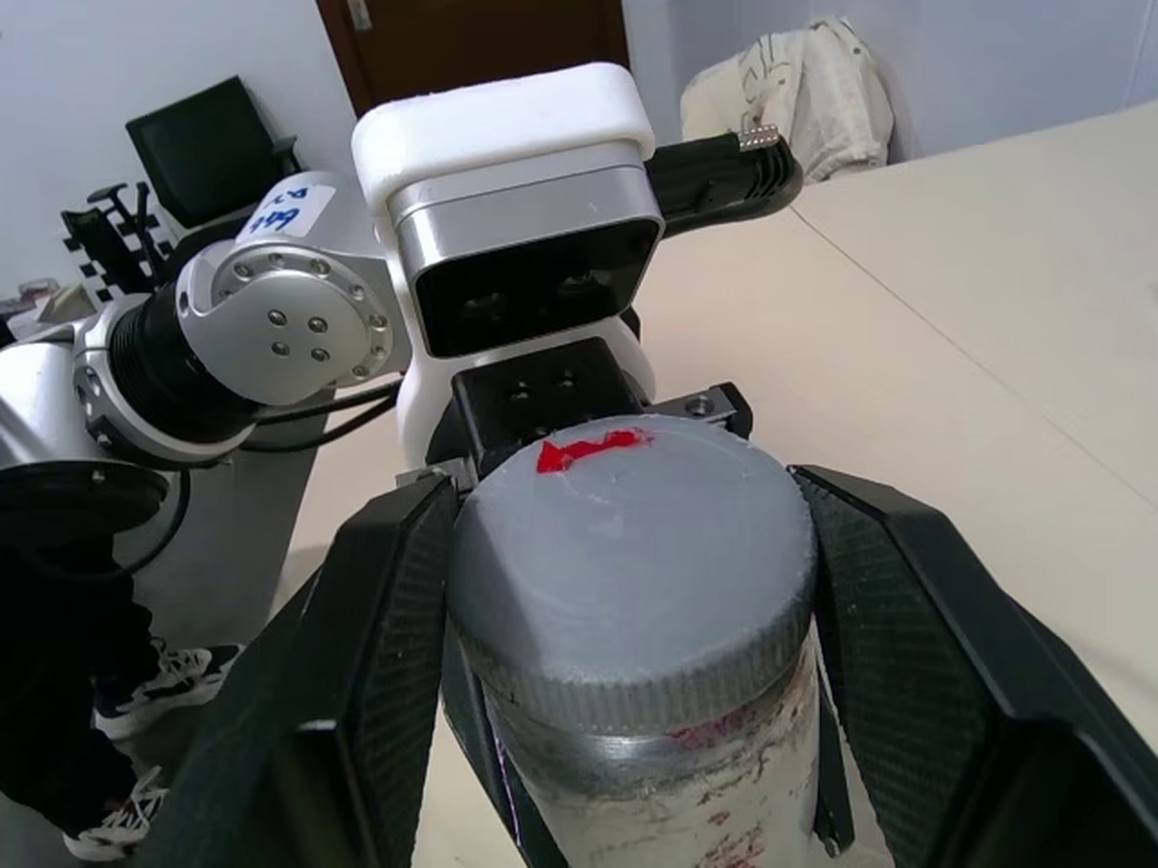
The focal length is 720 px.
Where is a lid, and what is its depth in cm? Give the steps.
Location: (634, 559)
Opposite edges: (449, 575), (813, 575)
Size in pixels = 813 - 449 = 364 px
Physical size ≈ 4.4 cm
Distance from the camera = focal length · physical size / size in pixels = 720 · 4.4 / 364 = 8.7 cm
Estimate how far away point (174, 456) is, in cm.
25.5
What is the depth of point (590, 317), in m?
0.141
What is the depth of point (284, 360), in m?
0.220
